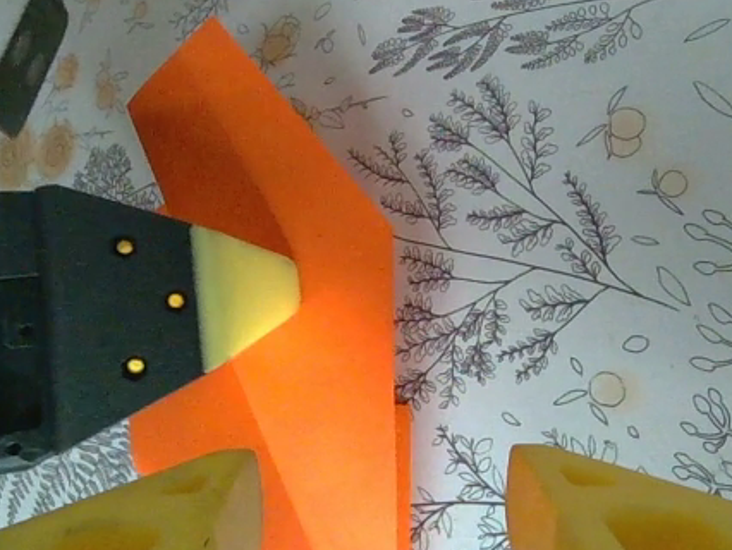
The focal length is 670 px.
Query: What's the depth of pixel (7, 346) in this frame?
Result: around 15.0 centimeters
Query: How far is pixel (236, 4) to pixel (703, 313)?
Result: around 20.5 centimeters
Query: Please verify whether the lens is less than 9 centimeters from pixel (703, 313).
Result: no
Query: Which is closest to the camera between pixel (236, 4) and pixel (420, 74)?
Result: pixel (420, 74)
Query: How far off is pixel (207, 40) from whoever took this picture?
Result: around 19.1 centimeters
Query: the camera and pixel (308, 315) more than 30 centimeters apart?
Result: no
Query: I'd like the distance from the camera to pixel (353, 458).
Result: around 18.9 centimeters
